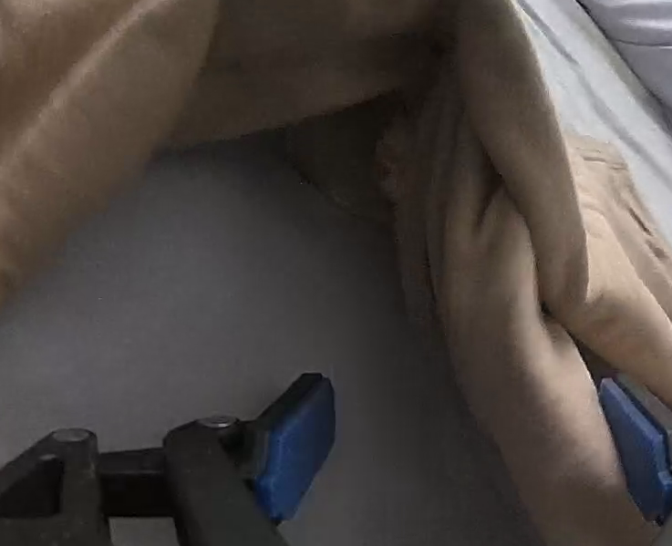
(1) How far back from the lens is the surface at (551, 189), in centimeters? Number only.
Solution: 13
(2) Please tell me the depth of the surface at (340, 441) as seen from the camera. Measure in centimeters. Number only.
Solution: 18
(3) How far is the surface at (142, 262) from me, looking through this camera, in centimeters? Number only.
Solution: 17
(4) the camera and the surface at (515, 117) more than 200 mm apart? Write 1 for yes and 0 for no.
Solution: 0
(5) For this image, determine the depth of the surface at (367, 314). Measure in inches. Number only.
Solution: 8
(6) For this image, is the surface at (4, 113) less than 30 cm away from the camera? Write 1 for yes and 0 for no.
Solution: 1
